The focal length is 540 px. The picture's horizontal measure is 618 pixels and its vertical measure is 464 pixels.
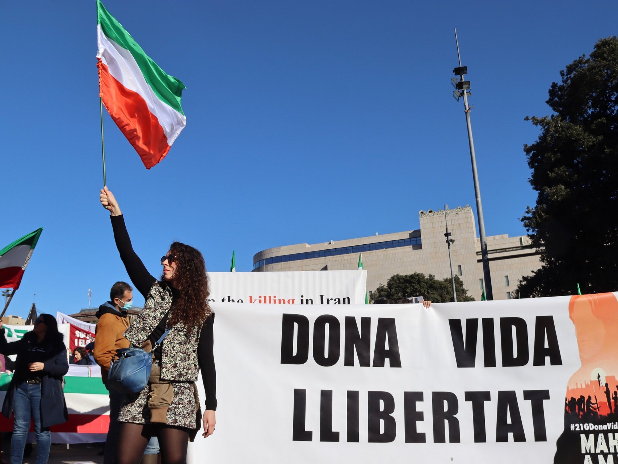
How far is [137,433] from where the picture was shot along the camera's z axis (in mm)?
2723

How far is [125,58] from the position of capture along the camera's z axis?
4.80m

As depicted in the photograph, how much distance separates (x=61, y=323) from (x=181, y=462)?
40.0 ft

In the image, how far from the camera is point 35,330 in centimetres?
524

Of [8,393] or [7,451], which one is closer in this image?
[8,393]

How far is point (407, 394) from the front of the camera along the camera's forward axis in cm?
456

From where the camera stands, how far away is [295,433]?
450cm

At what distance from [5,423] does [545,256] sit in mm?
19439

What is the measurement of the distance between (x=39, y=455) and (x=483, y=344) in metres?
4.14

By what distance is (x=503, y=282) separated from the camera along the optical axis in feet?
247

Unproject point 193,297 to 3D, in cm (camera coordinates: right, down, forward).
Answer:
(-64, 36, 300)

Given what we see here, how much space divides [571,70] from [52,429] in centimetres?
2161

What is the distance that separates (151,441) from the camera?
123 inches

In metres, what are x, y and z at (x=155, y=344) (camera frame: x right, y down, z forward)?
(-0.81, 0.59, 2.86)

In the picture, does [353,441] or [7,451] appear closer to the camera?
[353,441]

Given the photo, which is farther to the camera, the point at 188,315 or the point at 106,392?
the point at 106,392

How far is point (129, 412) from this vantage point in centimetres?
273

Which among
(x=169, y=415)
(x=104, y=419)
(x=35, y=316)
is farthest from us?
(x=35, y=316)

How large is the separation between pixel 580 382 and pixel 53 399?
4716 mm

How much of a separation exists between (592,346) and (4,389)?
22.0 feet

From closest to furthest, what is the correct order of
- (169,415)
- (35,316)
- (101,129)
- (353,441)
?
(169,415) < (101,129) < (353,441) < (35,316)

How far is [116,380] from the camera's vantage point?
2.62m

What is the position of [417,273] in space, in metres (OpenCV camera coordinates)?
(11.15, 4.26, 56.21)
